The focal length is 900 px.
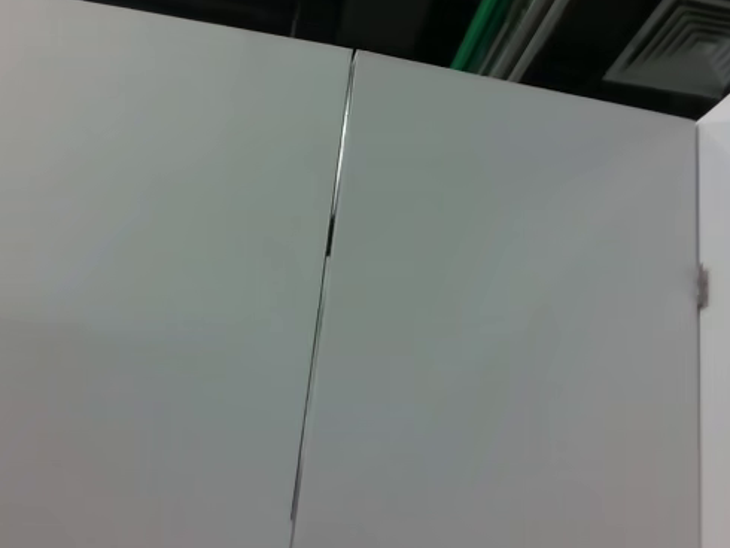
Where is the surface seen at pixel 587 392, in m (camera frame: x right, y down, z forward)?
(0.221, 0.118, 0.907)

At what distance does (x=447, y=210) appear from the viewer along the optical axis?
3.061 ft

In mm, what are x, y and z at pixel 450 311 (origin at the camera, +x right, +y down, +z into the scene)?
(85, 38, 898)

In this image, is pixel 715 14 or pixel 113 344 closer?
pixel 113 344

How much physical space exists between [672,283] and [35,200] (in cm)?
65.3

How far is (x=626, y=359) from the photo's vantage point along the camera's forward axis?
92.9 centimetres

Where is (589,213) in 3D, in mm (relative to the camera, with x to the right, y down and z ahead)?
(238, -64, 972)

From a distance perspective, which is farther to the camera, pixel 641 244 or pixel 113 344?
pixel 641 244

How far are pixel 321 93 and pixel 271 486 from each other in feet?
1.334

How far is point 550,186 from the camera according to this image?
3.185 ft

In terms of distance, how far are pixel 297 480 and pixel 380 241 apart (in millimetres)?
250

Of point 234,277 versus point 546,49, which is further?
point 546,49

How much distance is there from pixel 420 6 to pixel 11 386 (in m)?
2.845

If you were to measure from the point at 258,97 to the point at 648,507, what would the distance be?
561 millimetres

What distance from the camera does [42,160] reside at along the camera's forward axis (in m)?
0.862

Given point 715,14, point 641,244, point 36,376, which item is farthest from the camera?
point 715,14

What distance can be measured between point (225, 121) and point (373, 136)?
153 millimetres

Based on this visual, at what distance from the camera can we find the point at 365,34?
139.81 inches

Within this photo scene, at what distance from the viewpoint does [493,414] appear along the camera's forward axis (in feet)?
2.870

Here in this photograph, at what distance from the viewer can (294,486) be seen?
2.660 ft

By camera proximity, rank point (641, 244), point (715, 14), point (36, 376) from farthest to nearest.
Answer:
1. point (715, 14)
2. point (641, 244)
3. point (36, 376)

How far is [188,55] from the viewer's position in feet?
3.050

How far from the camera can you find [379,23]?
3.474 meters
